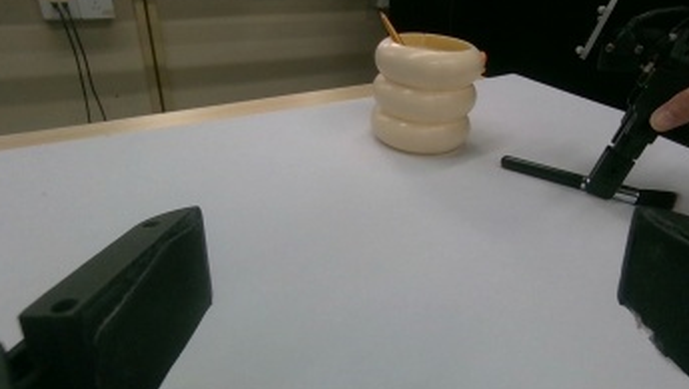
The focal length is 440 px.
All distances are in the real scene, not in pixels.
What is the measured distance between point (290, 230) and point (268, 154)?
121 mm

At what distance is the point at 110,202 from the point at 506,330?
286 millimetres

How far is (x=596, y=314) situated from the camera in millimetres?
248

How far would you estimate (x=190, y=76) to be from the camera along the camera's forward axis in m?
1.554

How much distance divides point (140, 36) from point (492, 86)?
3.971ft

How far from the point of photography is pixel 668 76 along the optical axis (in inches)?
11.66

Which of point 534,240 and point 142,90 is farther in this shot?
point 142,90

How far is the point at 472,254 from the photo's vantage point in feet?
0.959

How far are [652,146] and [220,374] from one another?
502mm

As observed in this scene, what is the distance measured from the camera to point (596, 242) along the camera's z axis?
0.308m

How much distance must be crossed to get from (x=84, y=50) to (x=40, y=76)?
139 millimetres

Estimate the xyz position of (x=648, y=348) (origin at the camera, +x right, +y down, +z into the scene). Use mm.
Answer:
(167, 85, 227)

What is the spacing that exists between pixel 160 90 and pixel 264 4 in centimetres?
48.1

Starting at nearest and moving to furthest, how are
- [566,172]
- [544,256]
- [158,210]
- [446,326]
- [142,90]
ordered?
1. [446,326]
2. [544,256]
3. [158,210]
4. [566,172]
5. [142,90]

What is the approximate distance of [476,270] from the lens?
278mm

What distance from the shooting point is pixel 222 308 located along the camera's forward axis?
243mm

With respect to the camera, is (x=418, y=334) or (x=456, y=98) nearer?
(x=418, y=334)

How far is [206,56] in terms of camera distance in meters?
1.557

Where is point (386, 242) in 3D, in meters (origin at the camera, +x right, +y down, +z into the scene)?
(0.029, 0.033, 0.300)

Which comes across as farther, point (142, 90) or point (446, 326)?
point (142, 90)

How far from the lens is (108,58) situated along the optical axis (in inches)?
54.16

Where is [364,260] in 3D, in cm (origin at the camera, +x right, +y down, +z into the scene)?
(1.3, 4.3, 28.3)

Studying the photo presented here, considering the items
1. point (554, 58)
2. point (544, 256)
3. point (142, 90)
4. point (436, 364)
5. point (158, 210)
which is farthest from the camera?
point (142, 90)
